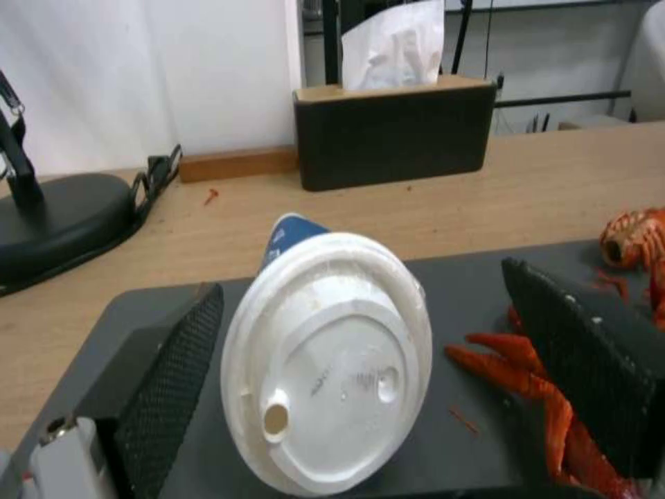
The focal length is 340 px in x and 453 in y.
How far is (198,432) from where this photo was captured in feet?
0.604

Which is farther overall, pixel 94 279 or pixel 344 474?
pixel 94 279

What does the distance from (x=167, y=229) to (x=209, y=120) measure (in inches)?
5.15

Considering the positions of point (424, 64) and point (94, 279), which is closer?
point (94, 279)

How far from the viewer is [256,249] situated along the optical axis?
1.032ft

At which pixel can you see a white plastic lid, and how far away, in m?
(327,360), 0.124 m

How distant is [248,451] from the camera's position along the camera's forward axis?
0.130 meters

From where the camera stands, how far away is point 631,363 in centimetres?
6.9

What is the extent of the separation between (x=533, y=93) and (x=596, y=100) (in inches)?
19.85

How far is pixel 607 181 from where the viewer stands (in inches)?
14.58

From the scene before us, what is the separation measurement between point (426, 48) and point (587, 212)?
8.50 inches

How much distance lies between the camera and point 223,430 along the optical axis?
0.185 m

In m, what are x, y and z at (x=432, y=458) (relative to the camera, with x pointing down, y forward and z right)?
(0.076, 0.166, 0.050)

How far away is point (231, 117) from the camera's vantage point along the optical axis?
42.9 cm

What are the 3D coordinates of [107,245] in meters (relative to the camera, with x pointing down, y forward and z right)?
(-0.005, 0.328, -0.219)

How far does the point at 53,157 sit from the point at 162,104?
0.173 metres

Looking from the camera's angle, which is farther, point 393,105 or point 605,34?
point 605,34

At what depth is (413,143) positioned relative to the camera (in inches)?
15.25
